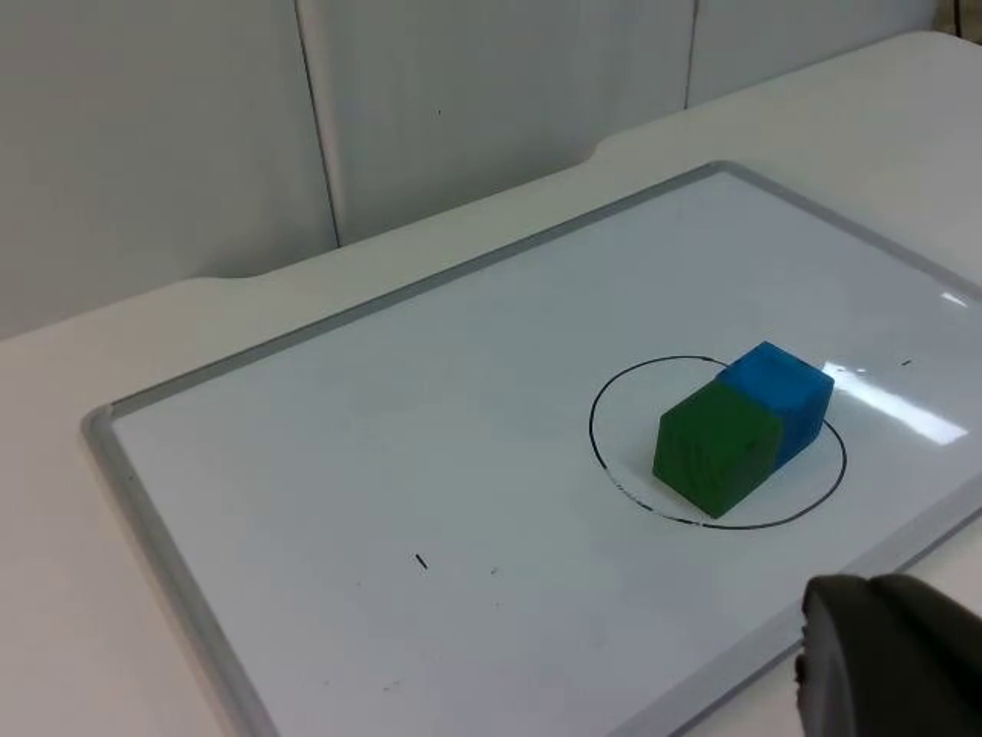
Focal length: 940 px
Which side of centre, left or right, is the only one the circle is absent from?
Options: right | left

left

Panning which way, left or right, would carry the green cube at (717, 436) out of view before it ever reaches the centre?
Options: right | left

left

